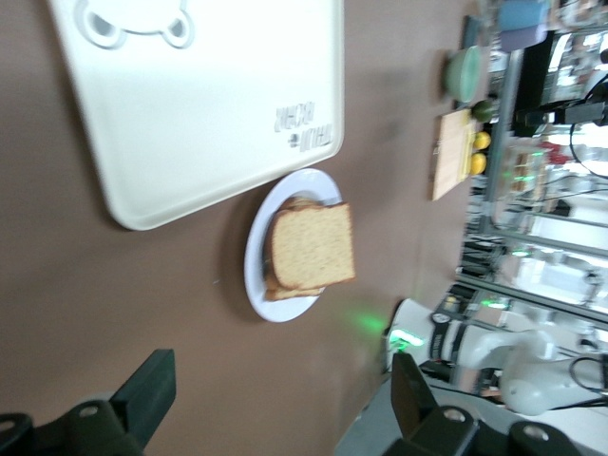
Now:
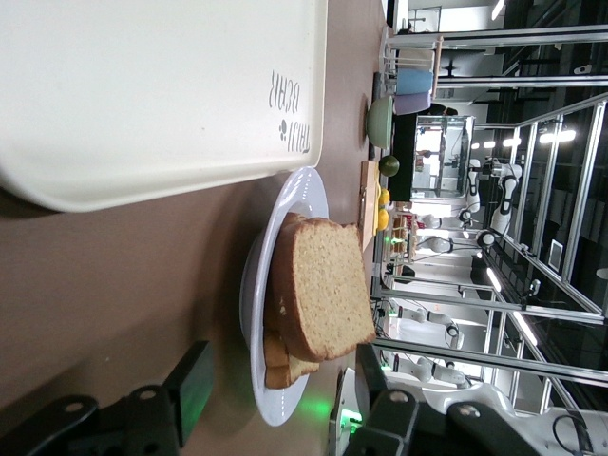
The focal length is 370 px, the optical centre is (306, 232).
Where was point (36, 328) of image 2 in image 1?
[140, 266]
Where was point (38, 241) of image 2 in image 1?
[138, 238]
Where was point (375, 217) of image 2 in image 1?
[465, 163]
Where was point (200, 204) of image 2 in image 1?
[218, 207]
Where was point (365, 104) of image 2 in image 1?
[441, 60]
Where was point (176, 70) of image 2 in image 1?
[194, 150]
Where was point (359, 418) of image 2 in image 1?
[410, 340]
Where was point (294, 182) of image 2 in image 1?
[283, 185]
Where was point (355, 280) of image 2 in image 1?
[337, 243]
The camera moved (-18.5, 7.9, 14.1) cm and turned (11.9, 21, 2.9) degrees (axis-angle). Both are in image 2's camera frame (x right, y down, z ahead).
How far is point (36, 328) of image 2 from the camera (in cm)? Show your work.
In image 1: (140, 266)
Lens distortion: small
With the camera's turn undone = (140, 266) rotated by (-11.9, -21, -2.9) degrees = (-78, 386)
Shift in x = -78 - 36 = -114 px
Pixels from centre = -78 - 306 = -384 px
Depth = (focal length · move right - pixels from centre · move ahead) / shift = (370 · (-18.5) - (-384) · 14.1) / (-114) = (-6845 - (-5414.4)) / (-114) = -1430.6 / (-114) = 12.5 cm
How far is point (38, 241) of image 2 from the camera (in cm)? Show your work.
In image 1: (138, 238)
Lens distortion: small
With the camera's turn undone = (138, 238) rotated by (-11.9, -21, -2.9) degrees = (-77, 347)
Shift in x = -77 - 38 = -115 px
Pixels from centre = -77 - 306 = -383 px
Depth = (focal length · move right - pixels from centre · move ahead) / shift = (370 · (-18.5) - (-383) · 14.1) / (-115) = (-6845 - (-5400.3)) / (-115) = -1444.7 / (-115) = 12.6 cm
